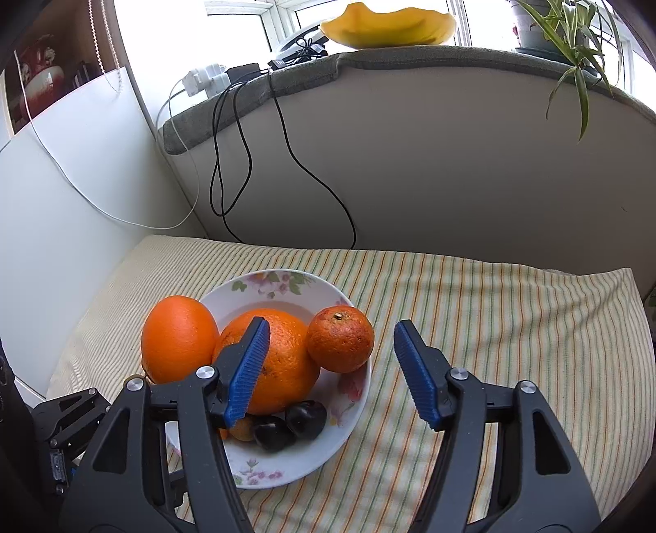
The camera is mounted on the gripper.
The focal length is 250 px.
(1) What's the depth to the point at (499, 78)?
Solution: 18.1 cm
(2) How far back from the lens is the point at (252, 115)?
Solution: 32.2 cm
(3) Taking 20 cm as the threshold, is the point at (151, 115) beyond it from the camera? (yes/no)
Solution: yes
